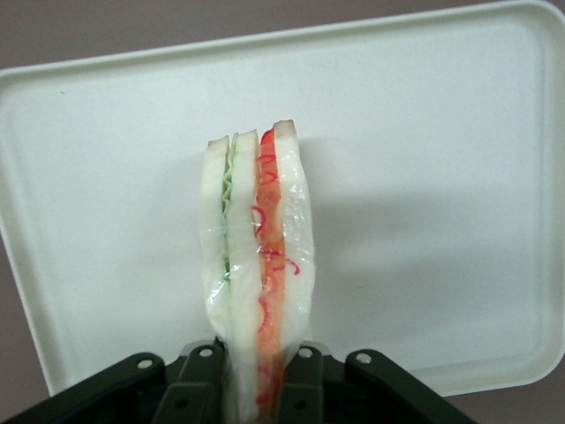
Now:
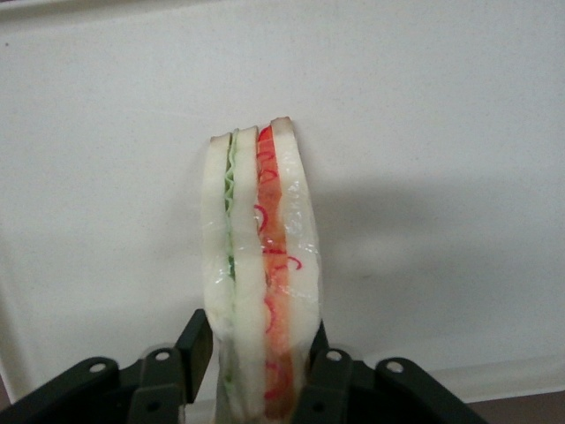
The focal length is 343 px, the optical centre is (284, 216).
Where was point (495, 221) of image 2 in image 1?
[470, 240]
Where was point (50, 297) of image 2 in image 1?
[89, 302]
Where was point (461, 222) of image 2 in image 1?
[442, 240]
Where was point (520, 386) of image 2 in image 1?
[493, 381]
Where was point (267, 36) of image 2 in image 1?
[282, 86]
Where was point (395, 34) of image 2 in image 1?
[388, 86]
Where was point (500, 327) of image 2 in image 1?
[476, 330]
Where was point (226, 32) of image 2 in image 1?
[248, 82]
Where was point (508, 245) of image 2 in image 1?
[481, 260]
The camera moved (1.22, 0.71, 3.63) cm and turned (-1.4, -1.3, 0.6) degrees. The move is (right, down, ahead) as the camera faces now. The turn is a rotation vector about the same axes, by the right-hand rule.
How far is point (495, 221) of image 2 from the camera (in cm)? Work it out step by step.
Same point in image 1: (470, 240)
Lens distortion: small
Without the rotation = (470, 240) rotated by (1.4, 1.3, -0.6) degrees = (480, 230)
Shift in x = 480 - 495 = -15 px
Pixels from centre = 480 - 284 = 196 px
Depth = (focal length × move right - pixels from centre × move ahead) / shift = (343 × 1.22 - 196 × 3.63) / (-15) = (418.46 - 711.48) / (-15) = -293.02 / (-15) = 19.5 cm
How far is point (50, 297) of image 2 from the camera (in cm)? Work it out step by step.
Same point in image 1: (89, 302)
Lens distortion: small
Without the rotation = (89, 302) rotated by (1.4, 1.3, -0.6) degrees = (101, 294)
Shift in x = 101 - 50 = 51 px
Pixels from centre = 101 - 284 = -183 px
Depth = (focal length × move right - pixels from centre × move ahead) / shift = (343 × 1.22 - (-183) × 3.63) / 51 = (418.46 - (-664.29)) / 51 = 1082.75 / 51 = 21.2 cm
